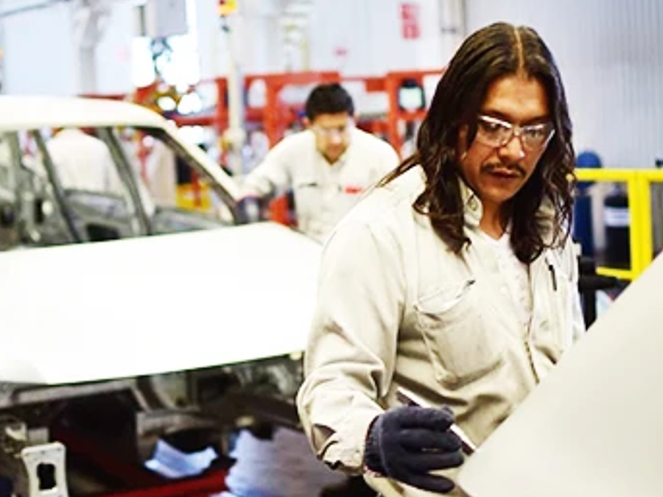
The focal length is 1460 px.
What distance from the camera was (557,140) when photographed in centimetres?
246

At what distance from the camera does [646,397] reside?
1.50 metres

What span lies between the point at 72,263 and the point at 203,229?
0.94 metres

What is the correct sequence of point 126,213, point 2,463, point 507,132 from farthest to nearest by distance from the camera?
point 126,213 > point 2,463 > point 507,132

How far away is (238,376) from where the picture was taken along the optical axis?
19.1 feet

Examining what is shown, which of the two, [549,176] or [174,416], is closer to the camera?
[549,176]

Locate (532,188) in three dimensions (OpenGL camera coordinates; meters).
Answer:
(0.34, 0.10, -2.52)

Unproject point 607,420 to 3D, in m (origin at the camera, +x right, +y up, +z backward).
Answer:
(0.29, -0.18, -1.54)

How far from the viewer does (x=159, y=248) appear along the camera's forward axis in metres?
5.98

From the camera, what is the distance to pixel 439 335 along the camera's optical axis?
92.9 inches

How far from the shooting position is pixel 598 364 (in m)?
1.59

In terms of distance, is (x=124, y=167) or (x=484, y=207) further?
(x=124, y=167)

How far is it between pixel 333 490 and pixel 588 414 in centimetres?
472

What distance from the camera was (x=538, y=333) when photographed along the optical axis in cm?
246

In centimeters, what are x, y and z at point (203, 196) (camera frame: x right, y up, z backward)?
(-123, 50, -1405)

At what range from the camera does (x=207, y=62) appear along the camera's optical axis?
2214cm

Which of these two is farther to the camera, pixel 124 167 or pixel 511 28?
pixel 124 167

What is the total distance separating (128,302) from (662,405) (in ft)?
12.9

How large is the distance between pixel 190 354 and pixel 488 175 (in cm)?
265

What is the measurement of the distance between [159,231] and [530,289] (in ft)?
14.4

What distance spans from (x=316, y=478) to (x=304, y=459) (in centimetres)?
41

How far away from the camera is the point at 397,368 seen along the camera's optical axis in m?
2.43

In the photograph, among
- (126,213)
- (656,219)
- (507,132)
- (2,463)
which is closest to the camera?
(507,132)
